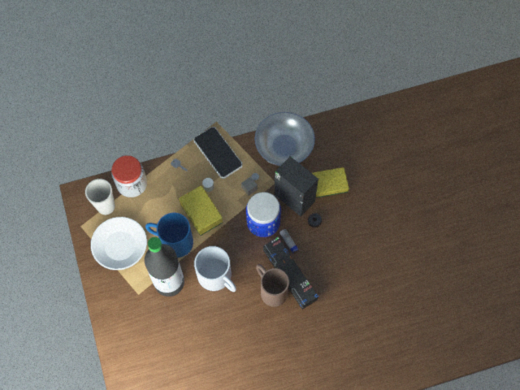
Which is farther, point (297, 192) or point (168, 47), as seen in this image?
point (168, 47)

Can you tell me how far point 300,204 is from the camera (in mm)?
2064

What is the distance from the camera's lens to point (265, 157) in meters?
2.170

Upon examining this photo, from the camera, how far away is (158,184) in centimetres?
217.0

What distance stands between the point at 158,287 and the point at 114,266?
0.497 ft

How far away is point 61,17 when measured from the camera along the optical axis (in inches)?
132.68

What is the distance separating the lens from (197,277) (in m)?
2.036

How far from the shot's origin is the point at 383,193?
2.158 m

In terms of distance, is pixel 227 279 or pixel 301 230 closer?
pixel 227 279

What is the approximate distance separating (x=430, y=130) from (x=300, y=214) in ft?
1.425

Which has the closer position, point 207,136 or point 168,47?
point 207,136

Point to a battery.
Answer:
(288,241)

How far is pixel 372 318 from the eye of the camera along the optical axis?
2032 mm

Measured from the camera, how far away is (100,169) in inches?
122.49

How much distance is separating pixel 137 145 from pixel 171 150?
0.130 m

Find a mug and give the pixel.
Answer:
[273, 285]

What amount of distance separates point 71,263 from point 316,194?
120.4 cm

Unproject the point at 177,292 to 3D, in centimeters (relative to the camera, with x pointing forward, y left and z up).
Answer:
(204.9, 20.5, -24.4)

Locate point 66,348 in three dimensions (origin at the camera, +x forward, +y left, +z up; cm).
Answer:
(285.5, 67.2, -53.1)
